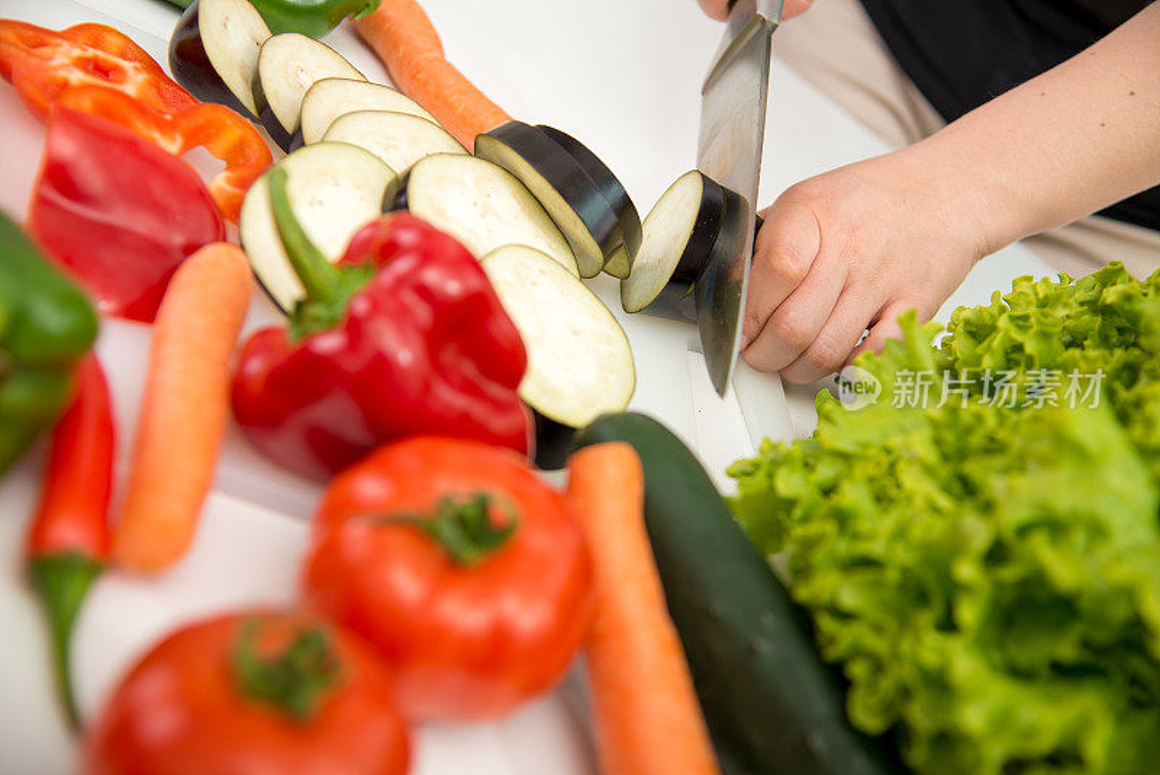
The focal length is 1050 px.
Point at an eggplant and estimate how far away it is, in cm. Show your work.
Location: (563, 338)
Endpoints: (509, 245), (605, 412)
Size in the image = √((605 − 509)² + (412 − 245)²) = 193 px
Actual size ≈ 7.3 cm
Depth = focal length × actual size / size in the image = 1050 × 7.3 / 193 = 39.7 cm
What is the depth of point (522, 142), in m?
0.446
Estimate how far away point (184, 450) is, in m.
0.299
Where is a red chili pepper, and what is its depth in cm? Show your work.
Location: (73, 513)
Endpoints: (70, 719), (90, 353)
Size in the image = √((90 − 70)² + (719 − 353)²) = 367 px
Actual size ≈ 9.5 cm
Depth = focal length × actual size / size in the image = 1050 × 9.5 / 367 = 27.2 cm
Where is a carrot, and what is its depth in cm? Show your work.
Location: (183, 408)
Endpoints: (145, 571), (221, 243)
Size in the image = √((221 − 145)² + (571 − 243)²) = 337 px
Actual size ≈ 9.9 cm
Depth = focal length × actual size / size in the image = 1050 × 9.9 / 337 = 30.8 cm
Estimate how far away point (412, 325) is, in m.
0.316
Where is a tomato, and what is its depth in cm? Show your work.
Location: (454, 573)
Endpoints: (347, 469), (558, 678)
Size in the image = √((558 − 347)² + (678 − 469)²) = 297 px
Actual size ≈ 7.8 cm
Depth = focal length × actual size / size in the image = 1050 × 7.8 / 297 = 27.6 cm
